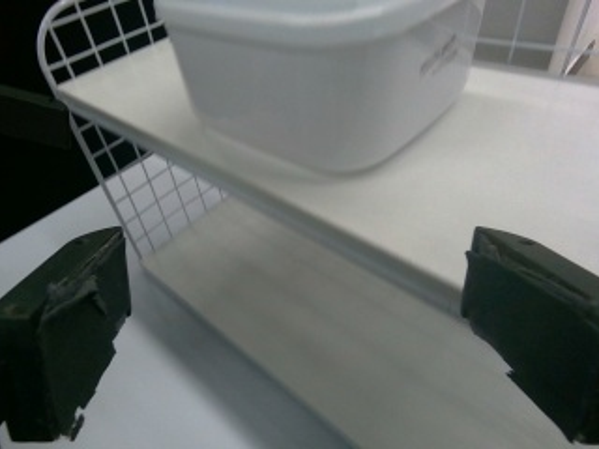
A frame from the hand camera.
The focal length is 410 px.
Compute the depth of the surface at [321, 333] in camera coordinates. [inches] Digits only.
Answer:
13.0
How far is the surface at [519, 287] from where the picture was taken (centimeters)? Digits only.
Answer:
7.9
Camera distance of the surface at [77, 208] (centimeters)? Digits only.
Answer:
50.7
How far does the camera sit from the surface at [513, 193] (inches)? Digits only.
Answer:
6.1
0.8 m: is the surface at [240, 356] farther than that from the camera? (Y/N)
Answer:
N
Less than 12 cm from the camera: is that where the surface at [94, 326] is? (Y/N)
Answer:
Y
